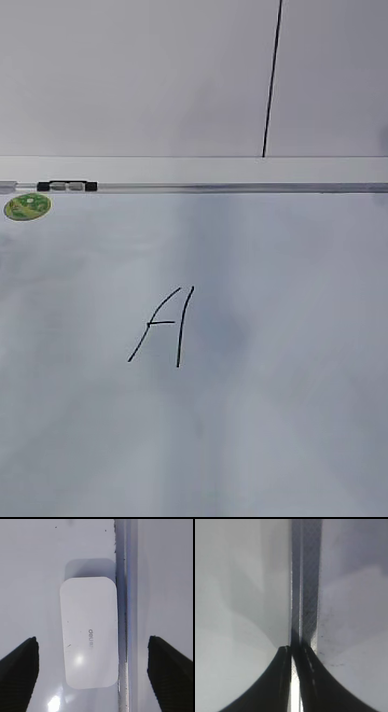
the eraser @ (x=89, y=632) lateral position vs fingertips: left by 3 mm
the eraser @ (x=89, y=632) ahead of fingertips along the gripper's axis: 107 mm
